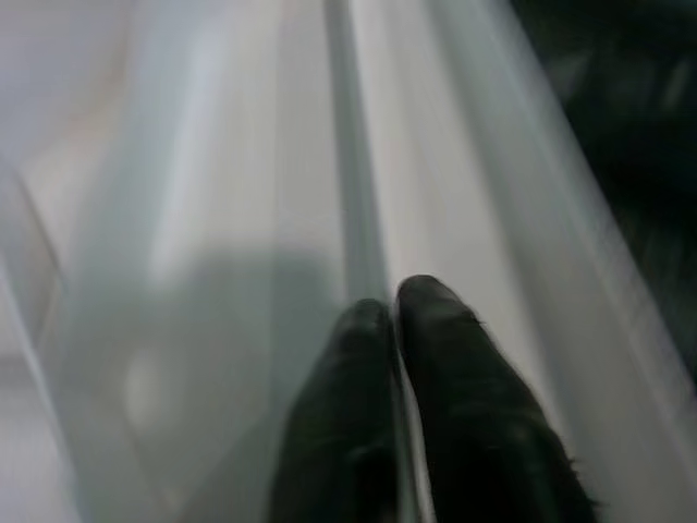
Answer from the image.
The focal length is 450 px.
- Quick one: depth of the point at (151, 424)? (in inches) Roughly is fine. Don't use digits.
- five inches
- Can you tell how far the point at (271, 197) is from the camera? (in inches) Roughly is fine. Don't use digits.
- six inches
- Which one is less deep in the scene, the point at (266, 342) or the point at (288, 74)?
- the point at (266, 342)
